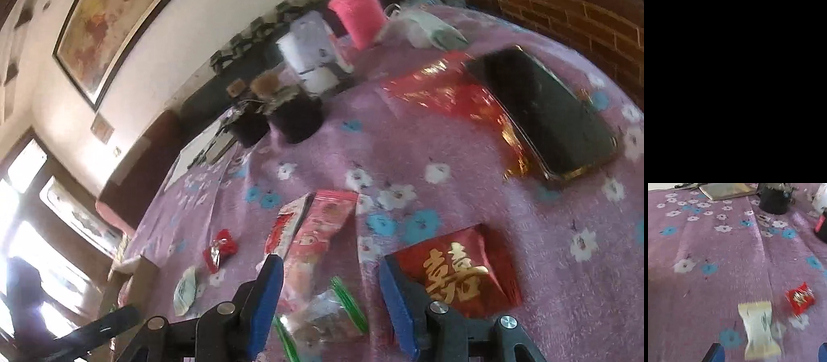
**Judging by depth only, is the small red candy packet at pixel (800, 300) nearer to the viewer than the cream snack packet at pixel (759, 332)? Yes or no?**
no

**Judging by depth only, is the point at (806, 244) nearer to the viewer than the point at (725, 269)? Yes or no?**
no

**Judging by depth only, is the point at (693, 239) nearer to the viewer than the point at (804, 217)? Yes or no?**
yes

**Judging by depth only, is the point at (714, 329) nearer to the viewer than the point at (683, 233)? Yes or no?**
yes

**Depth to the point at (734, 361), please.**
approximately 14.7 cm

**I'd like to know the distance between the cream snack packet at pixel (759, 332) and the point at (804, 217).**
approximately 26.8 cm

